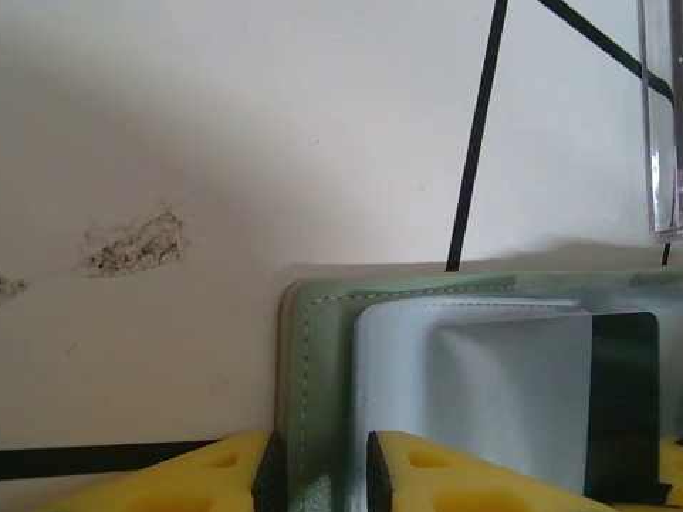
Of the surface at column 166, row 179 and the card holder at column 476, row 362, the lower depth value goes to the surface at column 166, row 179.
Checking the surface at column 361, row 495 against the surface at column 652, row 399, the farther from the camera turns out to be the surface at column 652, row 399.
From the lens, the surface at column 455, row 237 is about 0.117 m away.
